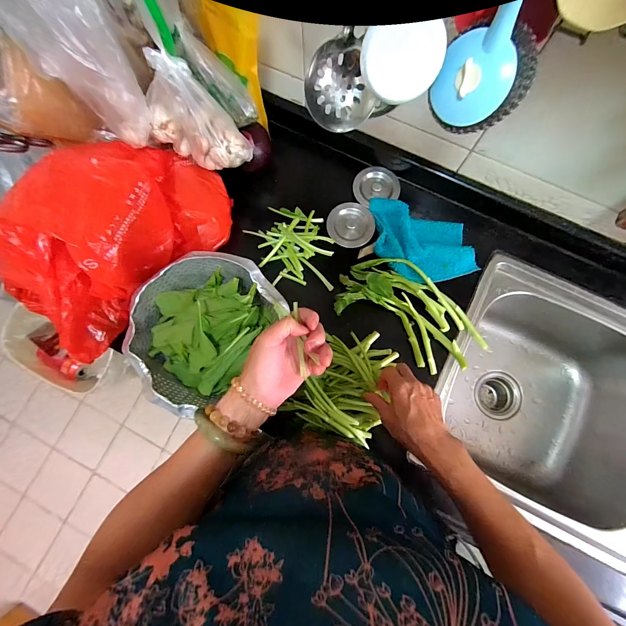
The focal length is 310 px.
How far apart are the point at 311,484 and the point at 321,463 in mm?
35

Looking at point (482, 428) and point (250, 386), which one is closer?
point (250, 386)

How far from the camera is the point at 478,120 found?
27.0cm

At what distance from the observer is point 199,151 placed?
0.480 meters

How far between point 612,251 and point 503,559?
1.825ft

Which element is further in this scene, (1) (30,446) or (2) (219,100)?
(1) (30,446)

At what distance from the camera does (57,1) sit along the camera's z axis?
31.5 centimetres

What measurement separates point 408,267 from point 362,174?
0.662 feet

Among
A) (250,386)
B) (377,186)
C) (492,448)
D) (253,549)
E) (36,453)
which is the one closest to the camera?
(253,549)

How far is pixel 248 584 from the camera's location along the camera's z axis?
17.9cm

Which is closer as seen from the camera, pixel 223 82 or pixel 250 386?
pixel 250 386

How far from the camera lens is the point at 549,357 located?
0.773 metres

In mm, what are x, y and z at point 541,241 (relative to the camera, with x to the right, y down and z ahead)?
(444, -139, 607)

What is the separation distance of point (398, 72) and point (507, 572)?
49.6cm

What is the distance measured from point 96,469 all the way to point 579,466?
1.660 meters

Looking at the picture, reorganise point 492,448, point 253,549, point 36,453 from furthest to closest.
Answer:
1. point 36,453
2. point 492,448
3. point 253,549

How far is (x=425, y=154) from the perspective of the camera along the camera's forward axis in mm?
570

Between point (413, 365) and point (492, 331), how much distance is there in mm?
384

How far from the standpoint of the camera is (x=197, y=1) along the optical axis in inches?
17.08

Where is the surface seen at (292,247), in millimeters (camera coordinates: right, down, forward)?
(-37, -120, 571)

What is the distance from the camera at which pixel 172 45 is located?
38.1 cm

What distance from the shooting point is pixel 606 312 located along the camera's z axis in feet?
1.966

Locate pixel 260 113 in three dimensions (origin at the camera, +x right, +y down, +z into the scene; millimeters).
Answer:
(-93, -357, 557)
